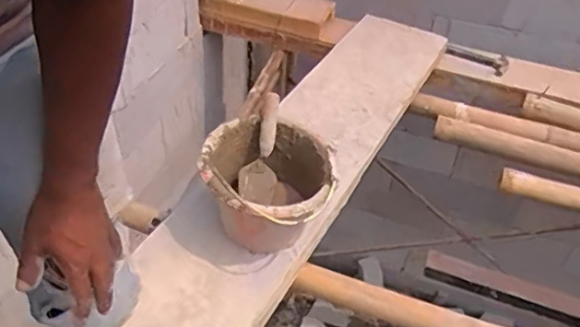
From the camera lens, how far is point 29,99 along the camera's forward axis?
552 mm

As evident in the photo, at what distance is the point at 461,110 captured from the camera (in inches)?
78.14

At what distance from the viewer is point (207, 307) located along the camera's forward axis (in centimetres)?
120.4

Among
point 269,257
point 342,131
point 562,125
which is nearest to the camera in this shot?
point 269,257

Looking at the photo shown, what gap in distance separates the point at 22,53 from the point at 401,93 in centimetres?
149.0

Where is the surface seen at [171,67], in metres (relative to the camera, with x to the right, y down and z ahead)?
(-0.473, -0.384, 2.337)

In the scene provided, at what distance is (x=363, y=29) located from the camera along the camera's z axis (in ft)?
7.192

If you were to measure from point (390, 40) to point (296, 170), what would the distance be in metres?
0.966

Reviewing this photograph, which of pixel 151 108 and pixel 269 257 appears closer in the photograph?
pixel 269 257

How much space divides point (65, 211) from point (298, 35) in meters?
1.845

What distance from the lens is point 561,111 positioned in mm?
1994

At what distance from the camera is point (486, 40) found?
8.883 feet

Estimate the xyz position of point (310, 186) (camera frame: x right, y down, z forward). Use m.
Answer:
(0.047, 0.054, 1.368)

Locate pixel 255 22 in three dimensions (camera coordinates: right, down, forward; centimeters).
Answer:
(-13.7, -56.3, 234.6)

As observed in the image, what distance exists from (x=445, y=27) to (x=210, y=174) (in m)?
1.924

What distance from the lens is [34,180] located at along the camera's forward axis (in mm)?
550

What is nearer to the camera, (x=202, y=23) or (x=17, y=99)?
(x=17, y=99)

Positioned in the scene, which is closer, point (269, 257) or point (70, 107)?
point (70, 107)

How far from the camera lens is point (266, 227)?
122.9cm

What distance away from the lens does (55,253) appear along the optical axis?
57.2 centimetres

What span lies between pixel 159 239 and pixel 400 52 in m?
1.196

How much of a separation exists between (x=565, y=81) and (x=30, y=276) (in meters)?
2.176

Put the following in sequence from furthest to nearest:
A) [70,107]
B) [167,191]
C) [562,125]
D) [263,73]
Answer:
[167,191] > [263,73] > [562,125] > [70,107]
